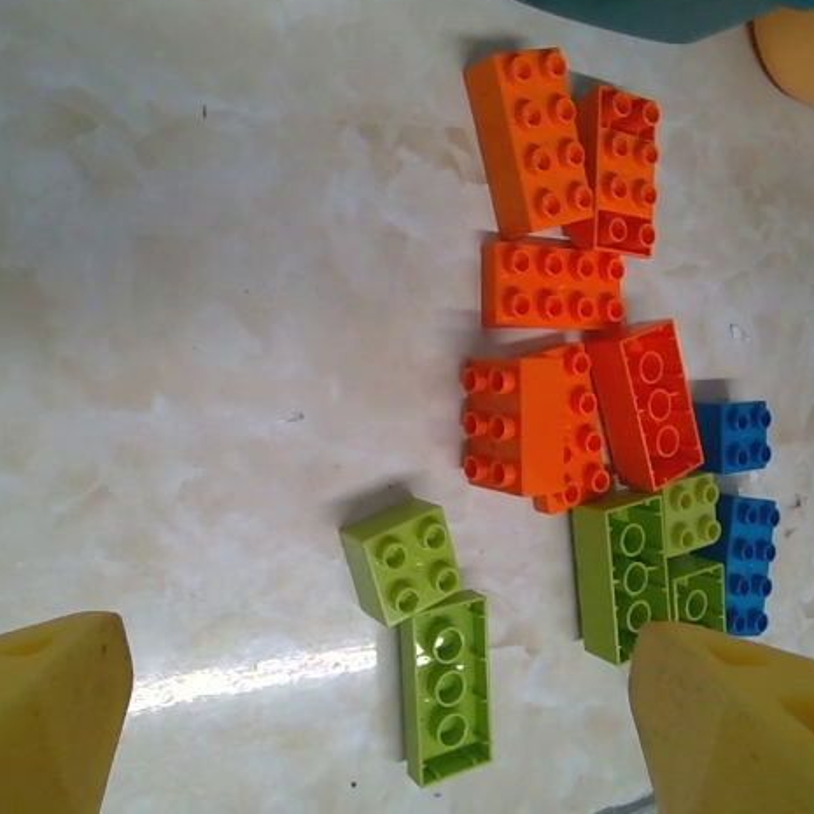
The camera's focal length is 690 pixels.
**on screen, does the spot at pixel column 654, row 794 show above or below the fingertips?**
below

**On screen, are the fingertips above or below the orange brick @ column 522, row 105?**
below

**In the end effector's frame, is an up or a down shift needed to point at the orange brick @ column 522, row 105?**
up

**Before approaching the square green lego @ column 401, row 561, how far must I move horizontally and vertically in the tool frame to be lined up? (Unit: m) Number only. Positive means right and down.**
0.006, 0.074

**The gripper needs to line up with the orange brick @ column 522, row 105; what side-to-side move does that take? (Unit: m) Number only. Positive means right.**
0.049

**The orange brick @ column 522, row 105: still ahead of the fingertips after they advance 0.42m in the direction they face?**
no

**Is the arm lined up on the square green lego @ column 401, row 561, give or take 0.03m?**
no

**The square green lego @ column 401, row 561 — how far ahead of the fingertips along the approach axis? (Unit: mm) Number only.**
110

